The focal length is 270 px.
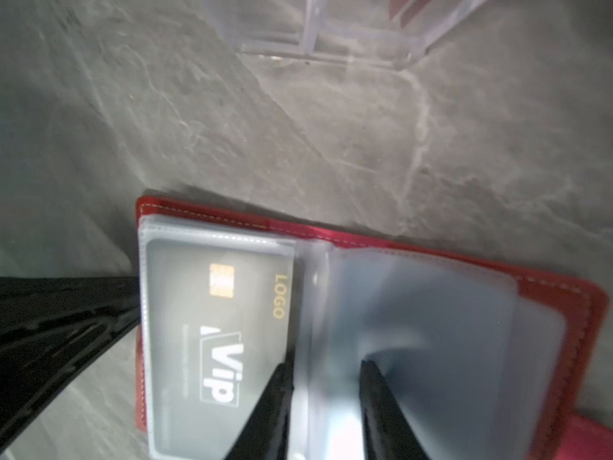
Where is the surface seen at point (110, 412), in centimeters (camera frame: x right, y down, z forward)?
(-10.3, 9.0, 15.1)

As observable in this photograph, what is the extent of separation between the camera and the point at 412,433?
6.4cm

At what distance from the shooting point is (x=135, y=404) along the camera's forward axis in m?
0.143

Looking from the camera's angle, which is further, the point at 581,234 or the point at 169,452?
the point at 169,452

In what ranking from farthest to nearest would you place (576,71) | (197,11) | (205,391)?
1. (205,391)
2. (197,11)
3. (576,71)

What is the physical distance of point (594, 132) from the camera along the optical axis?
64 millimetres

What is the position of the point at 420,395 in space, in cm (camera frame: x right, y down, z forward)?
(4.0, 5.4, 9.2)

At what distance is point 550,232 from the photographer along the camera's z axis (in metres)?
0.072

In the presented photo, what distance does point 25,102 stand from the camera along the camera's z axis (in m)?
0.125

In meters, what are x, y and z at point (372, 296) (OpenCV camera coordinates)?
(0.023, 0.021, 0.090)

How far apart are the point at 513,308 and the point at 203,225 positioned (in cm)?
10.8

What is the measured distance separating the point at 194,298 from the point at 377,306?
69 mm

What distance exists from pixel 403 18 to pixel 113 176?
123 mm

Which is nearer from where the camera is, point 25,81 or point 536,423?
point 536,423

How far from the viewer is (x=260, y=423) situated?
68mm

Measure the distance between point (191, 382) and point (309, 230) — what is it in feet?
0.254

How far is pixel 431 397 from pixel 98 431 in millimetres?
177

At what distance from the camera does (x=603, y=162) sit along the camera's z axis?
0.065 meters

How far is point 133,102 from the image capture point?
10.7cm

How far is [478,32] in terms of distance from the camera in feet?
0.224

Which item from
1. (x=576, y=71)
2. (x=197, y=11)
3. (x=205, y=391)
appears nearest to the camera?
(x=576, y=71)

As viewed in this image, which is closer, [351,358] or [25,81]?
[351,358]

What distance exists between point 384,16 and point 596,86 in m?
0.058
